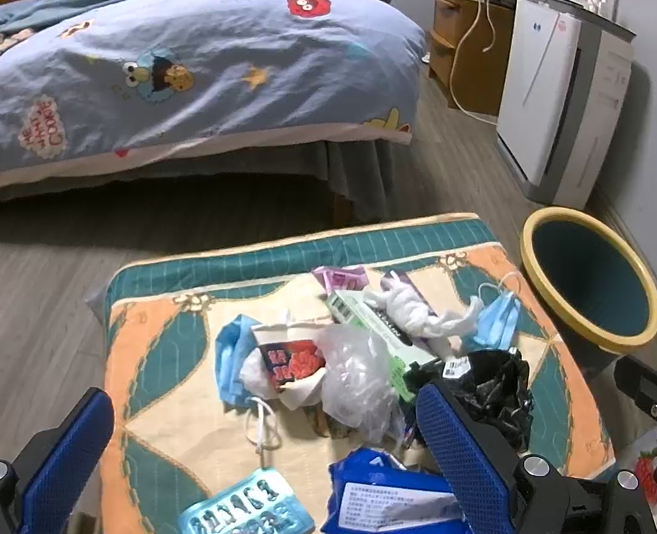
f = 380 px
The distance separating the blister pack at [244, 522] and pixel [308, 451] is roughly 9 cm.
Measured from the camera, the closer of pixel [125, 96] and the blister pack at [244, 522] is the blister pack at [244, 522].
Between pixel [125, 96] and pixel [269, 125], the distance is 32 cm.
Seen from the camera, pixel [107, 177] lies at a depth of 76 cm.
From the lens, pixel [308, 451] is about 31 cm away.
